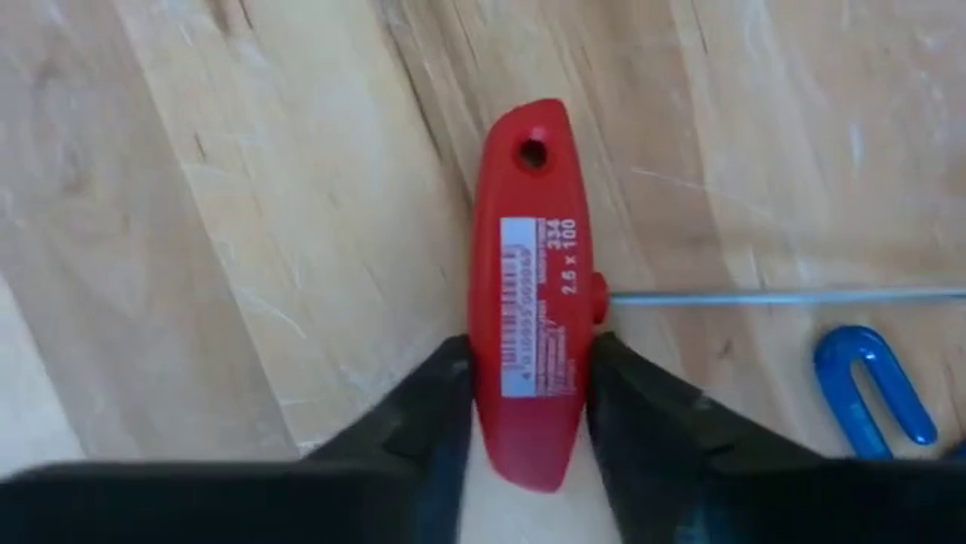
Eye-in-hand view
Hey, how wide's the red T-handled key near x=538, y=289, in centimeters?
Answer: Close to 3 cm.
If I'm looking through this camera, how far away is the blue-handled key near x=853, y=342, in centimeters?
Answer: Estimated at 10 cm.
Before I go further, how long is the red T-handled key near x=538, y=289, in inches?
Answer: I'd guess 3 in.
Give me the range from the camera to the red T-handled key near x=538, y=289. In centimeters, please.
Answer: The red T-handled key near x=538, y=289 sits about 9 cm away.
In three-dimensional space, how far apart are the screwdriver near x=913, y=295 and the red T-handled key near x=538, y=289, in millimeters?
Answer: Best guess: 84 mm.
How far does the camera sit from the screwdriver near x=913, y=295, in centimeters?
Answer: I'd say 10 cm.
